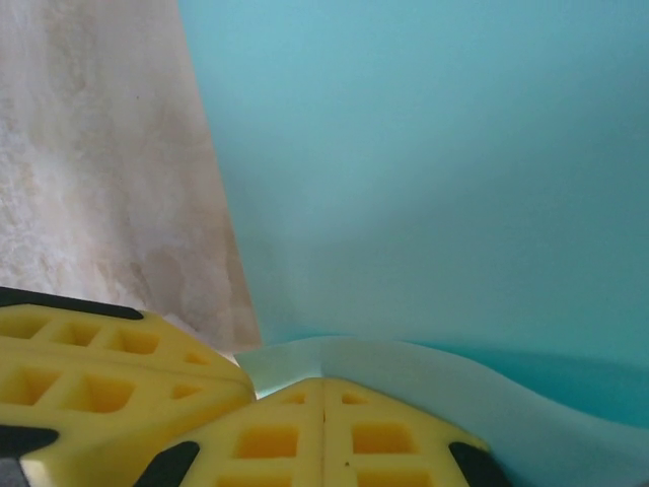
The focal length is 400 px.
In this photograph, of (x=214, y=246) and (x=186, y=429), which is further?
(x=214, y=246)

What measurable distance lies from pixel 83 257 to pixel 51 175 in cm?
4.2

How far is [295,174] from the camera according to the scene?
81mm

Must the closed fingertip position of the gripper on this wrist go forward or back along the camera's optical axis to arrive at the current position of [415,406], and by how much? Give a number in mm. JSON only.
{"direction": "back", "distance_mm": 19}

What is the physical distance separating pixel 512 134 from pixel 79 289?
21.1cm

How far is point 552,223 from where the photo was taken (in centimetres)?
5.3

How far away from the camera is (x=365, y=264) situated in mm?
75

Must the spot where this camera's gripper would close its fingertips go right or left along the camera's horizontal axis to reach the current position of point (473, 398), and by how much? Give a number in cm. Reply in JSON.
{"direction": "right", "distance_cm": 2.4}

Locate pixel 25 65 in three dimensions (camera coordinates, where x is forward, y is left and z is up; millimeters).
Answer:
(169, 128, 78)

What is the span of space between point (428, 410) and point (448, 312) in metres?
0.020

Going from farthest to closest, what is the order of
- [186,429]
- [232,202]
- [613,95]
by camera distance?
[232,202], [186,429], [613,95]

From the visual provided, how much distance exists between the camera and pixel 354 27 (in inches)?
2.54

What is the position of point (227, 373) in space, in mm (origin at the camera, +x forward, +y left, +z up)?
(83, 20, -26)

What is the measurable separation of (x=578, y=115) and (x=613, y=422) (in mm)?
41

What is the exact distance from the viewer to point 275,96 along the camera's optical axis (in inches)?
3.14

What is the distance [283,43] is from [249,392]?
0.228 feet

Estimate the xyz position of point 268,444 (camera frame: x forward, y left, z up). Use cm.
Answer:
(7.2, 1.0, -3.6)

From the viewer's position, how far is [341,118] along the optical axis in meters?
0.070

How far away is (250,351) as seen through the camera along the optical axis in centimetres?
10.8

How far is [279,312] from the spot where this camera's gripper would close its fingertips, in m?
0.023

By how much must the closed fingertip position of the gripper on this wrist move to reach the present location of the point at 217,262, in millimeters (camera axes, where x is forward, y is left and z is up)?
(17, 30, 31)

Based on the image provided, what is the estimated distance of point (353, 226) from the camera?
0.075 metres

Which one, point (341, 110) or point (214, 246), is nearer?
point (341, 110)

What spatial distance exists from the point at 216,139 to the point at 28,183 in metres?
0.174

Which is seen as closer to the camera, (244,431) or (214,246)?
(244,431)

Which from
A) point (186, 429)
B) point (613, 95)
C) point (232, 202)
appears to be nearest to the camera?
point (613, 95)

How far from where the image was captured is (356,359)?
0.082m
